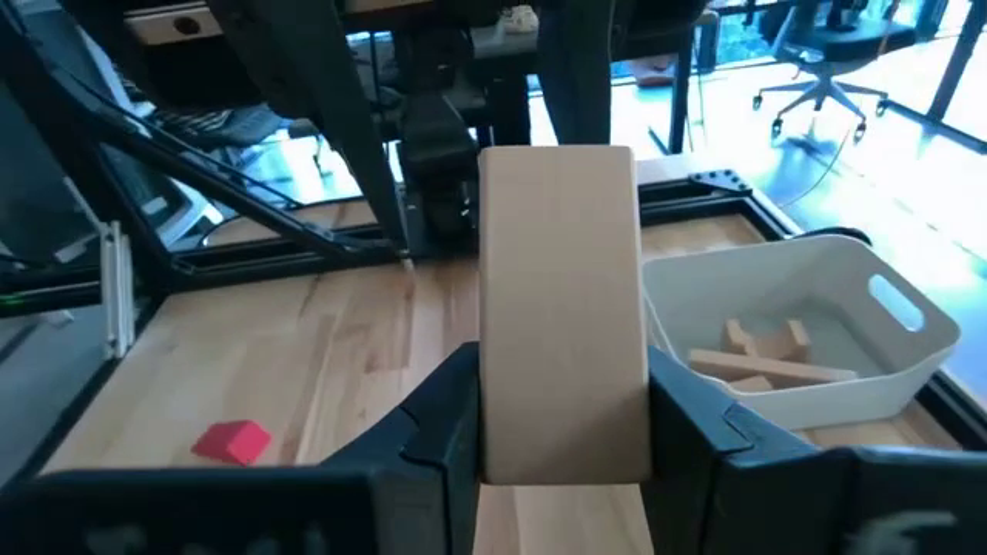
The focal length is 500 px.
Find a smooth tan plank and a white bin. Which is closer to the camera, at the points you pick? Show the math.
Smooth tan plank: at (563, 364), depth ~ 8.6 cm
White bin: at (818, 279), depth ~ 44.9 cm
Compare the depths: 8.6 < 44.9
Closer to the camera: smooth tan plank
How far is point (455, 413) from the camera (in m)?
0.074
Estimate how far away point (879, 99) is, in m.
2.982
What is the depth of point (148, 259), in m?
0.585
